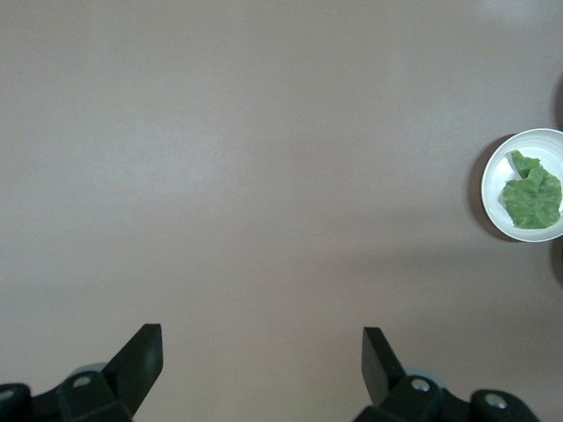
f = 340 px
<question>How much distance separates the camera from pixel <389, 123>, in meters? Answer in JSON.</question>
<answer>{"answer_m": 0.606}</answer>
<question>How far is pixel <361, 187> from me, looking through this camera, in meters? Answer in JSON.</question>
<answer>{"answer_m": 0.617}</answer>
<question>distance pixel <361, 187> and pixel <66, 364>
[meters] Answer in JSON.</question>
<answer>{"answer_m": 0.655}</answer>
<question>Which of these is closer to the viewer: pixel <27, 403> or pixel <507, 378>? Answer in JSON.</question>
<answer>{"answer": "pixel <27, 403>"}</answer>
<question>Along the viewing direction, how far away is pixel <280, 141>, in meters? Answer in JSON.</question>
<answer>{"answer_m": 0.610}</answer>
